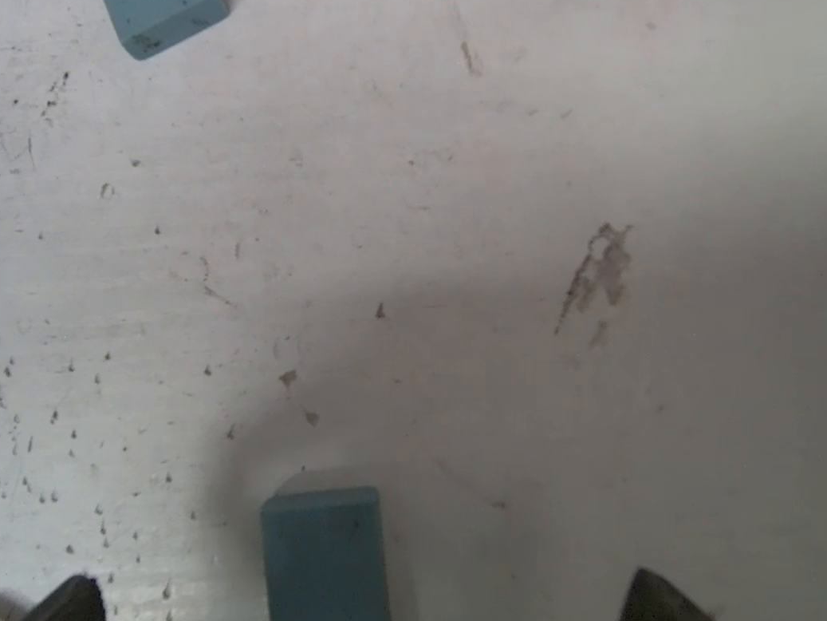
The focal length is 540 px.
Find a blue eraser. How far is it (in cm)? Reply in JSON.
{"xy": [331, 619], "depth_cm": 10.9}
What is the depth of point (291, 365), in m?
0.123
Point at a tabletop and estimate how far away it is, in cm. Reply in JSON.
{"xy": [504, 155], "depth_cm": 12.3}
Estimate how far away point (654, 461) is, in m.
0.116
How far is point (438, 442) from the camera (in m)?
0.120
